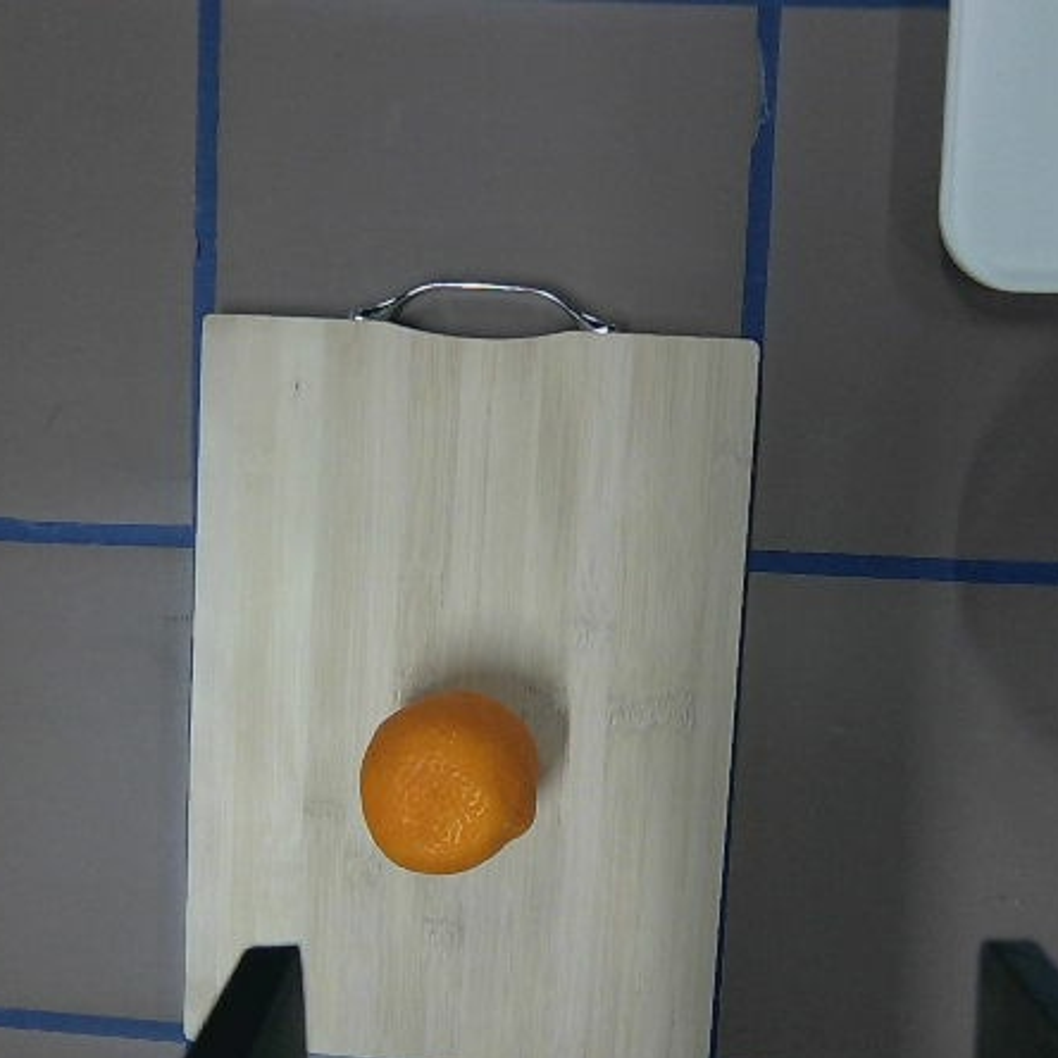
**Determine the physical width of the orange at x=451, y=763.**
7.0 centimetres

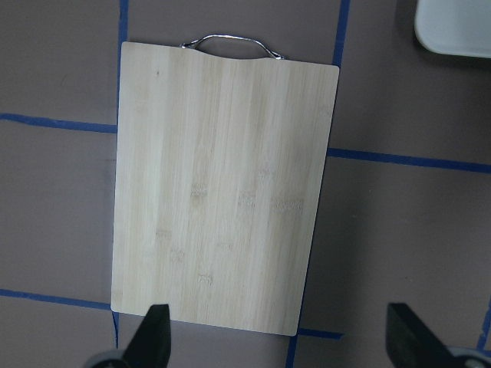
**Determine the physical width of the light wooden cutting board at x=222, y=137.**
24.2 centimetres

